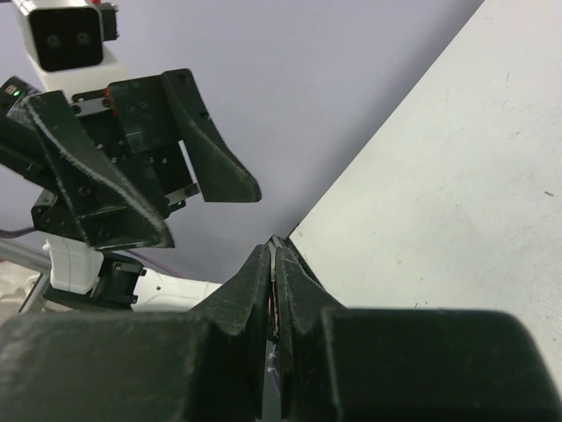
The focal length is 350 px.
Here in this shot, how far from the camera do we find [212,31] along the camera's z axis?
633 millimetres

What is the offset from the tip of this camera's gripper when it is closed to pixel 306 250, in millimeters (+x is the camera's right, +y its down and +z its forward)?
(63, 71, 625)

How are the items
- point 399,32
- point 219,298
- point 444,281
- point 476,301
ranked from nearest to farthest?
point 219,298 < point 476,301 < point 444,281 < point 399,32

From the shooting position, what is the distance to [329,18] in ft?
2.26

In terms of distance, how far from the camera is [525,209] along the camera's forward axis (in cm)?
47.5

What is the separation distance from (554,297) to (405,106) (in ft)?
1.61

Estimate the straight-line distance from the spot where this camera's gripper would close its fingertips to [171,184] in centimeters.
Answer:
15.4

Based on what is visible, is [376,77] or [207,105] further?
[376,77]

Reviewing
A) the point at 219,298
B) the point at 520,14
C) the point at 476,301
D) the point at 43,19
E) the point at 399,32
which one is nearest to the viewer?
the point at 219,298

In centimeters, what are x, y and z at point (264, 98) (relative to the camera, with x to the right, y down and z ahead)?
(-3.0, -23.3, 72.1)

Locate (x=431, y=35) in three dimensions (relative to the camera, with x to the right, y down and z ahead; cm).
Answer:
(34.6, -39.4, 77.6)

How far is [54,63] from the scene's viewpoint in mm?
226

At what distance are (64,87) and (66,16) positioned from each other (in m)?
0.04

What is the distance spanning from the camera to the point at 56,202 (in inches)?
12.61

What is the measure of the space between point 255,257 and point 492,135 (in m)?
0.59

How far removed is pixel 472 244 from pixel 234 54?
1.753ft

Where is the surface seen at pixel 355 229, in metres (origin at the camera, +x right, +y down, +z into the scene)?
(0.152, 0.040, 0.694)

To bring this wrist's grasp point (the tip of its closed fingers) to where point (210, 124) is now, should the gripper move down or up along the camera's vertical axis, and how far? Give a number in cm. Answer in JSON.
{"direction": "up", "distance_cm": 7.9}

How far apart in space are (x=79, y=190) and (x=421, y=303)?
482mm

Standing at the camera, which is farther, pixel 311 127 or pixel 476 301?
pixel 311 127

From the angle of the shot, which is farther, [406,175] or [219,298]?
[406,175]

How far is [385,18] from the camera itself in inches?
28.61

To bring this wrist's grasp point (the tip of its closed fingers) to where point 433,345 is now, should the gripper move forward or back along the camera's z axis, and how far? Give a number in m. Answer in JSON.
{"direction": "back", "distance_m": 0.117}

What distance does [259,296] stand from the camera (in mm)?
89

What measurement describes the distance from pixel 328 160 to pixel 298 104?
0.529ft

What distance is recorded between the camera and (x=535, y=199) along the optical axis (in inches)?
18.59

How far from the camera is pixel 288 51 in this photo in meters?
0.69
